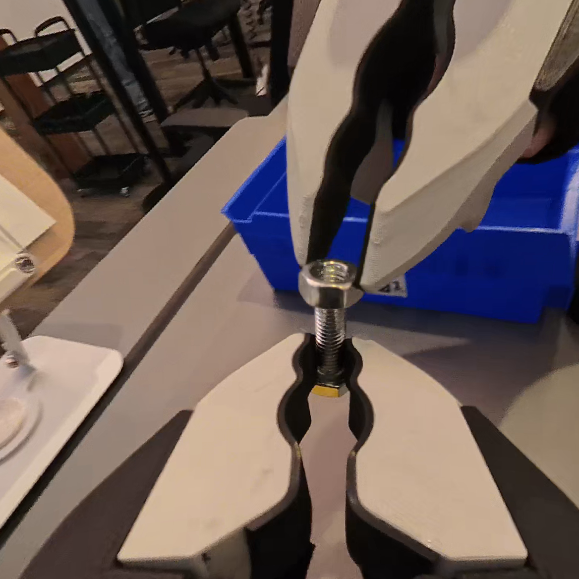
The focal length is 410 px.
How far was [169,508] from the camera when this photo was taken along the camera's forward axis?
0.068 m

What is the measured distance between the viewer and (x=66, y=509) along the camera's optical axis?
323 mm

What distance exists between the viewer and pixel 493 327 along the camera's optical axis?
0.338 meters

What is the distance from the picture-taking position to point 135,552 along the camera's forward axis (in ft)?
0.200

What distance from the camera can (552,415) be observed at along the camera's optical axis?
0.867 feet

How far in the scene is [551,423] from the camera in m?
0.260

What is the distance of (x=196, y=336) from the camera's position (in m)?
0.435

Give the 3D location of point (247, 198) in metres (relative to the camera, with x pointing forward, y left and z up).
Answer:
(0.421, 0.036, 0.080)

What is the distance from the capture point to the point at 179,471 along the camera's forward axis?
76 mm

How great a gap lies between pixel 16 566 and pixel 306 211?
1.184 feet

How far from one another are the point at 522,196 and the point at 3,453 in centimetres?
57.8

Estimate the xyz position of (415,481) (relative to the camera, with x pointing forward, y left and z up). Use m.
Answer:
(0.069, -0.024, -0.036)

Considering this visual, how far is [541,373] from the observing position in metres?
0.292

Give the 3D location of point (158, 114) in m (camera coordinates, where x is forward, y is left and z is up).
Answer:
(2.576, 0.696, 0.912)
